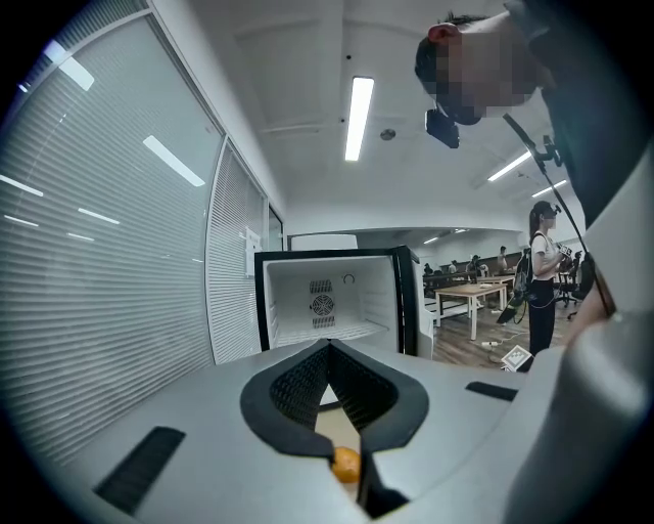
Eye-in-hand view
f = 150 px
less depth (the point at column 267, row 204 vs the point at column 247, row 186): The point at column 247, row 186
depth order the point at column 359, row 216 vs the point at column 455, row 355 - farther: The point at column 359, row 216
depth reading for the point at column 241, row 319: 1.16 meters
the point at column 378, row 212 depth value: 3.18 meters
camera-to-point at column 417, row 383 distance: 0.05 meters
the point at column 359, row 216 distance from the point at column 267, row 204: 1.92 meters
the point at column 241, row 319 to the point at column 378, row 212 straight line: 3.16 meters
